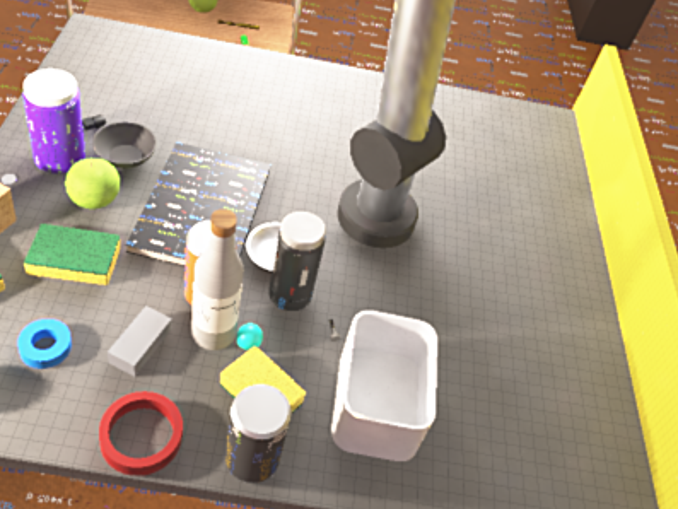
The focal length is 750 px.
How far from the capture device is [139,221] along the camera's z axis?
111.6cm

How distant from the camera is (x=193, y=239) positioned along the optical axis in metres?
0.975

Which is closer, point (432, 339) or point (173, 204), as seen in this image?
point (432, 339)

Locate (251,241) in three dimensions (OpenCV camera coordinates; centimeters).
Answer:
(-13.2, -1.9, 113.0)

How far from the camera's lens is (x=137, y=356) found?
0.962 metres

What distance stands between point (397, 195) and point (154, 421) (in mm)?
472

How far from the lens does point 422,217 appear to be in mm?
1244

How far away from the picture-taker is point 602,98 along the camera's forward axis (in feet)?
4.543

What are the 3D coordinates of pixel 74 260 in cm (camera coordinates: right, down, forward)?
(-36.6, 0.8, 103.8)

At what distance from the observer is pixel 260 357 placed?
98.7 cm

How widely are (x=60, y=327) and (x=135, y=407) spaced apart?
0.150m

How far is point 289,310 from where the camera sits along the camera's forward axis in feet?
3.508

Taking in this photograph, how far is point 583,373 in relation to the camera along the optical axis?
43.17 inches

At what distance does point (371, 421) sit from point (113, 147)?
64.2 cm

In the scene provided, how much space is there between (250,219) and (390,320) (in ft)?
0.964

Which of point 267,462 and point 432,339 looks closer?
point 267,462
